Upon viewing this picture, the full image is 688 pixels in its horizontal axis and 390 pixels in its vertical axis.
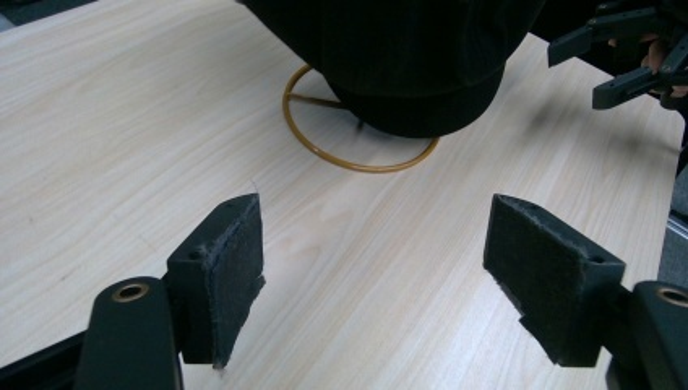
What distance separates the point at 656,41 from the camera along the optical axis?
12.75 inches

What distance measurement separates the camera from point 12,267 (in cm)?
22.1

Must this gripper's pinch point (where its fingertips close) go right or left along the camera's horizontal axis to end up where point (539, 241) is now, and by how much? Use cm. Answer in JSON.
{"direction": "right", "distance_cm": 3.5}

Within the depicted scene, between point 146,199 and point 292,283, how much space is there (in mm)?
127

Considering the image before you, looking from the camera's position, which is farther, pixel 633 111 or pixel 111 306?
pixel 633 111

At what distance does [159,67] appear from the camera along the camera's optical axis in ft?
1.12

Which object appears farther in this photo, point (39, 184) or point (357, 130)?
point (357, 130)

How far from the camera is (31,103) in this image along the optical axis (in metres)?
0.29

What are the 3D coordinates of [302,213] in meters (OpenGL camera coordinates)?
(-0.033, -0.015, -0.280)

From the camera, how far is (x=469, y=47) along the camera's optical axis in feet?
0.68

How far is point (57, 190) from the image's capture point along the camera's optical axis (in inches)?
9.98

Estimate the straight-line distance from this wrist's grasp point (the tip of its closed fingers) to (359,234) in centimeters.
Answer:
16.7

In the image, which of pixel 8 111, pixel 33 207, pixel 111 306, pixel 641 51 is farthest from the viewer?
pixel 641 51

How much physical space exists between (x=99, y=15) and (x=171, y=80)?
126 millimetres

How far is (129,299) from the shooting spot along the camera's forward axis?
6.2 centimetres

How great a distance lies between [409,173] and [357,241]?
8.9cm

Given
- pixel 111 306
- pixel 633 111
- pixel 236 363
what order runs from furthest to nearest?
pixel 633 111
pixel 236 363
pixel 111 306

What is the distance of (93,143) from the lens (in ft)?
0.92

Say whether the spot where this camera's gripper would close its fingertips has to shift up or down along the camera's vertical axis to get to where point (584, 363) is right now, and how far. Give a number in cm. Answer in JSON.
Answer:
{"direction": "down", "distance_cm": 2.8}

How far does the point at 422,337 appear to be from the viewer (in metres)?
0.24

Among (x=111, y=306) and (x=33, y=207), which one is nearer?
(x=111, y=306)

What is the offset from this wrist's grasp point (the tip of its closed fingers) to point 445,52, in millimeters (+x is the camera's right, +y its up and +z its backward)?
(48, 89, -87)

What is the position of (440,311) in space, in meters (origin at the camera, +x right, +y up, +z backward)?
(0.070, -0.084, -0.255)

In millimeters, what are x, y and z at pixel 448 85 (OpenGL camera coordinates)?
(66, 69, -221)

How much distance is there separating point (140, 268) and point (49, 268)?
54mm

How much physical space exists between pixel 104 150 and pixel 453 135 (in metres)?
0.32

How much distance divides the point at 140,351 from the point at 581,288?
7.9 centimetres
